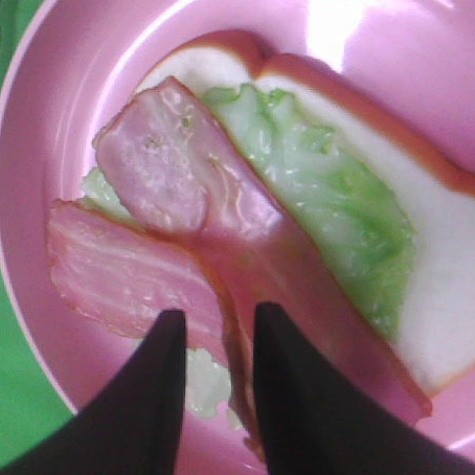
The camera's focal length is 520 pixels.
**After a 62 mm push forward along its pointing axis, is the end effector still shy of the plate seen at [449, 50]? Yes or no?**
No

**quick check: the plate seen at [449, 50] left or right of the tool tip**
Right

